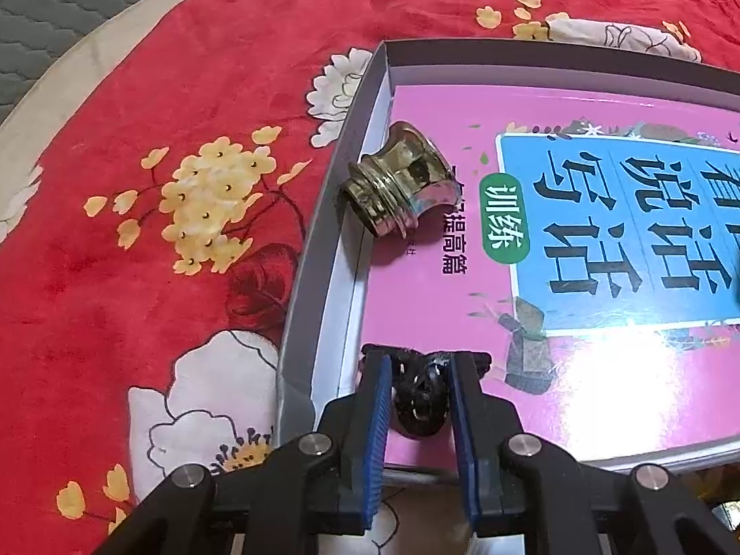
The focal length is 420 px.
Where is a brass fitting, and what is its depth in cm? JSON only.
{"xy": [398, 180], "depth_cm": 14.9}
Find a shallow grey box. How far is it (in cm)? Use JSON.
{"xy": [320, 258], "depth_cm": 14.4}
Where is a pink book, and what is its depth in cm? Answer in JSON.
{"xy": [598, 373], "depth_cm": 13.4}
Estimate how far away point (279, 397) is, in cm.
10.7
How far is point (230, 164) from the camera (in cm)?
20.7
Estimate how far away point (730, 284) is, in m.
0.149
